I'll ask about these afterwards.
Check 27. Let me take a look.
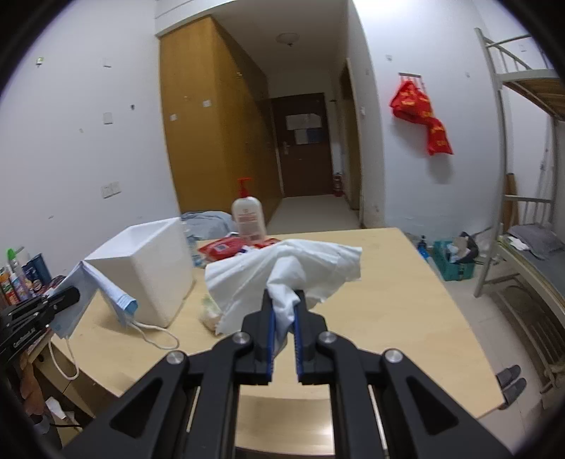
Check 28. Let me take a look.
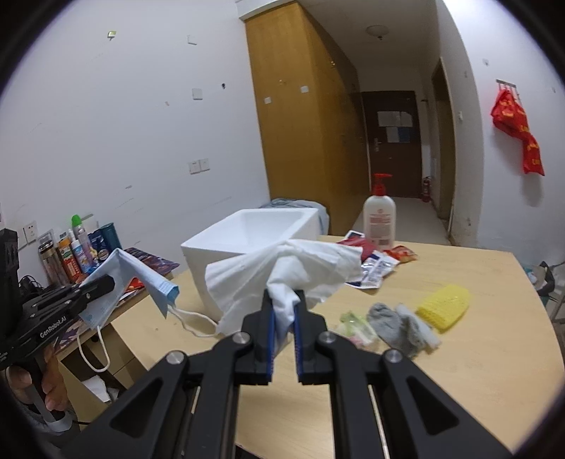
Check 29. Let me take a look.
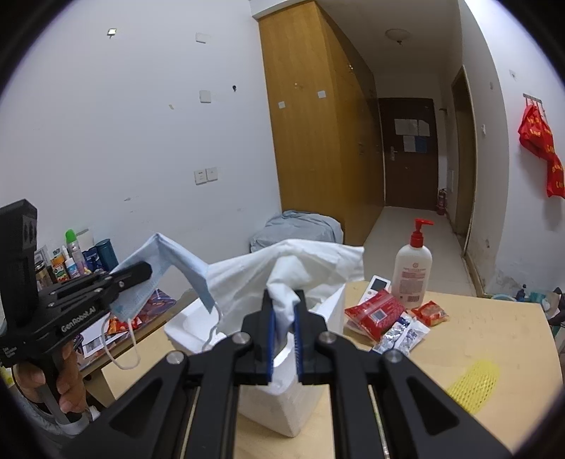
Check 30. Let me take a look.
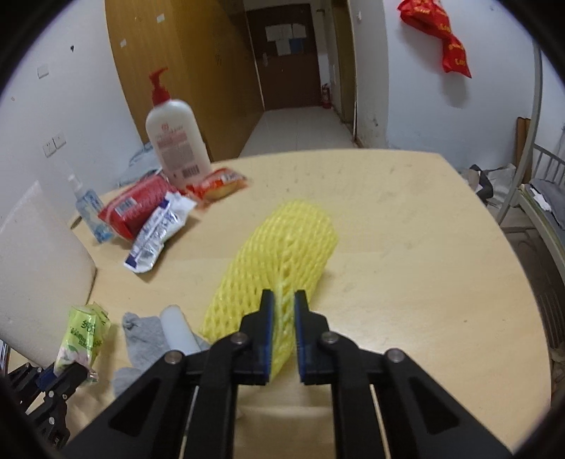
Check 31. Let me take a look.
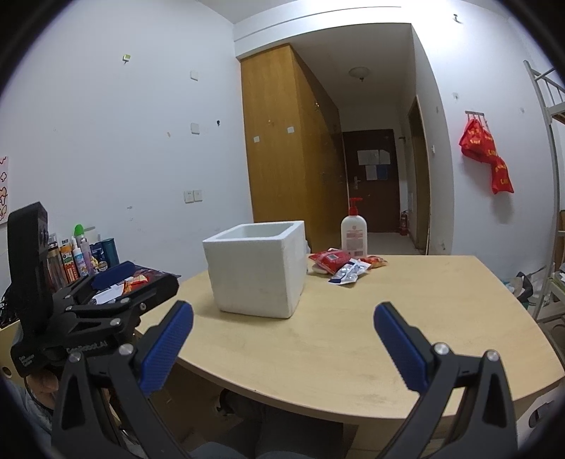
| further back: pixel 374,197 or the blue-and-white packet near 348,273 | Pixel 374,197. |
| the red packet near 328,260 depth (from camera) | 57.0 cm. |
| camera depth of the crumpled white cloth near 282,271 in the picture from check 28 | 12.3 cm. |
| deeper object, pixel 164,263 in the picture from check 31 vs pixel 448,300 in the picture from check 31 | Pixel 164,263 in the picture from check 31. |
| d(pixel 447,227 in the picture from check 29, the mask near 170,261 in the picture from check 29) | 343.4 cm. |
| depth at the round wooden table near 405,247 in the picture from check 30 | 18.7 cm. |
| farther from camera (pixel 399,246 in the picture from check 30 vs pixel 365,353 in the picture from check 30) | Pixel 399,246 in the picture from check 30. |
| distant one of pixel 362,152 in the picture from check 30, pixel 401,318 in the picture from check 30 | Pixel 362,152 in the picture from check 30. |
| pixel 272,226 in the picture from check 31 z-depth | 53.3 cm. |
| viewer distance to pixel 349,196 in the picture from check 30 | 25.0 cm. |
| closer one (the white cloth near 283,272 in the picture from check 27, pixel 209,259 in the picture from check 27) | The white cloth near 283,272 in the picture from check 27. |
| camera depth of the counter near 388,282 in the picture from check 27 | 39.0 cm. |
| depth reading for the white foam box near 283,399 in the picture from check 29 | 14.7 cm. |
